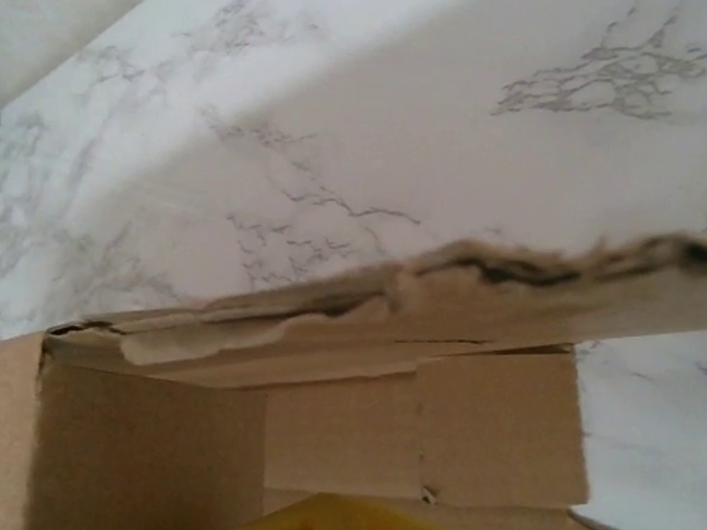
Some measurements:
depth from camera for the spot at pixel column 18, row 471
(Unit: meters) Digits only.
0.067

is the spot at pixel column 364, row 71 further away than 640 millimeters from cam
No

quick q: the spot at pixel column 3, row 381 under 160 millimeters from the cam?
Yes

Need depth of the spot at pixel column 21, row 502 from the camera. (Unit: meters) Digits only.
0.066

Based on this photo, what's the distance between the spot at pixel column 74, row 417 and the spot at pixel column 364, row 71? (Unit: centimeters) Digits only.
22.6

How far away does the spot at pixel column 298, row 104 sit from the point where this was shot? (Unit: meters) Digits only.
0.295

